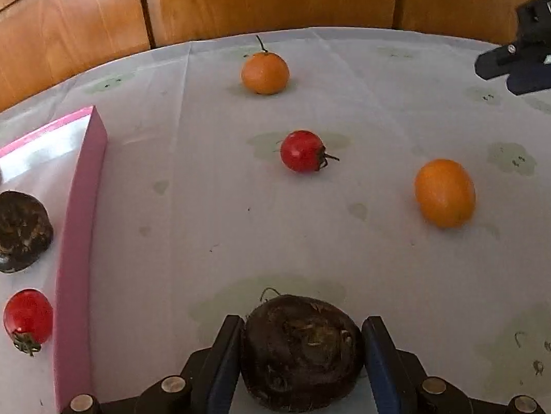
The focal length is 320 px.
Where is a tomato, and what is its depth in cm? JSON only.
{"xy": [303, 148], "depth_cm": 17.8}
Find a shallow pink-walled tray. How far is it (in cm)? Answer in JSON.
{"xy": [59, 160], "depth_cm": 19.4}
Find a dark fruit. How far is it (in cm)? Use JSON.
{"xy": [303, 352], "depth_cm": 9.9}
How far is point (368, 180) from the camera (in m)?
0.189
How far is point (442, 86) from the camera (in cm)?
28.8
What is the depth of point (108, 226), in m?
0.160
